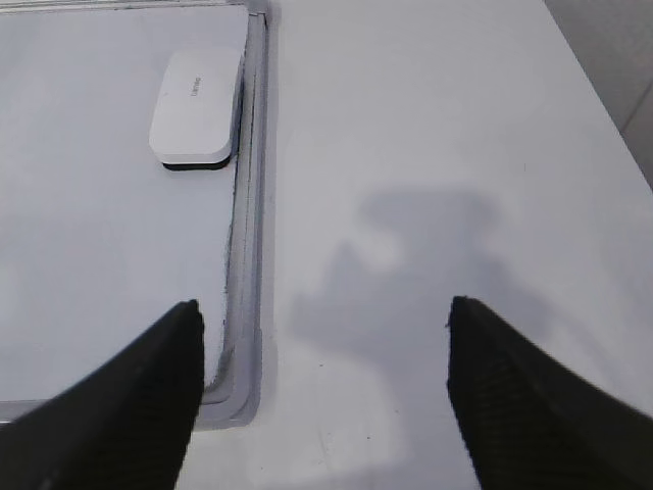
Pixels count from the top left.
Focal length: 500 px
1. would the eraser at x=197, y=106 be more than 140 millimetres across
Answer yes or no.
no
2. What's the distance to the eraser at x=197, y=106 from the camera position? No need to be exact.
Estimated at 40 centimetres.
